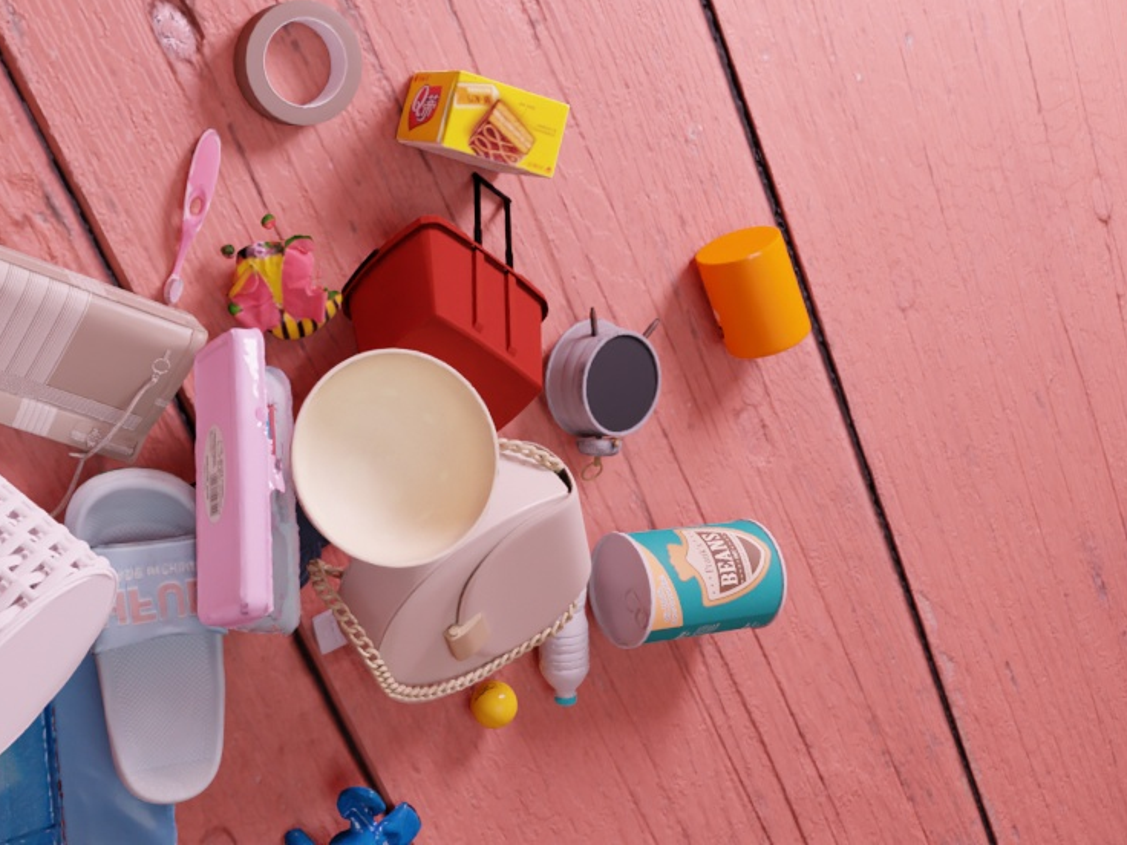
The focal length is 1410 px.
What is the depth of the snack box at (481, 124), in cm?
111.2
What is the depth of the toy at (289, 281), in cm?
107.1
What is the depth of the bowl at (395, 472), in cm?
99.7
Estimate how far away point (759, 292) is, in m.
1.231
